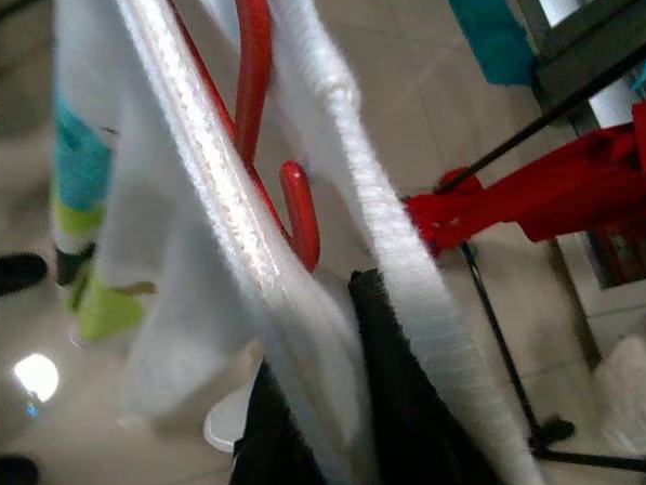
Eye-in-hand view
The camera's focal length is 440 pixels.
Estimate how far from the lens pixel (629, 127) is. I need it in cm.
67.3cm.

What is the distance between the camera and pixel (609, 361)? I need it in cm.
73.0cm.

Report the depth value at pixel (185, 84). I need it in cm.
6.6cm.

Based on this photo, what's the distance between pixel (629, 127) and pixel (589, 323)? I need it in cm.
70.4cm.

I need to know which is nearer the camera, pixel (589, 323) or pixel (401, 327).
Pixel (401, 327).

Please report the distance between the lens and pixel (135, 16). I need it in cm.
7.0cm.

